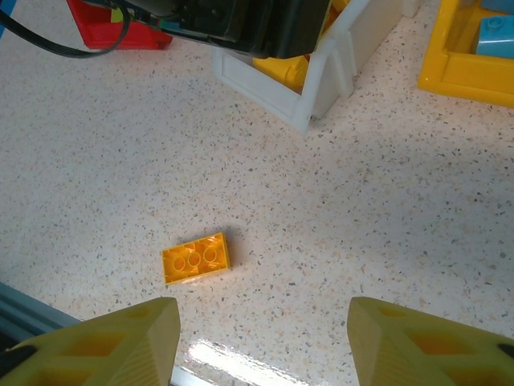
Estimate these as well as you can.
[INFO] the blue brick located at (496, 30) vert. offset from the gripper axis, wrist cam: 8.0 cm up.
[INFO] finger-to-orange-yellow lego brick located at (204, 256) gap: 18.5 cm.
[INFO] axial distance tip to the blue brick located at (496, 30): 17.8 cm.
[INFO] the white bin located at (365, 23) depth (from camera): 22.6 cm.
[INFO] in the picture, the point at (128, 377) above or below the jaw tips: Below.
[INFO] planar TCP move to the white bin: 7.5 cm right, then 8.4 cm up.
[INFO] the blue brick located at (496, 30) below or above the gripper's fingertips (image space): Above.
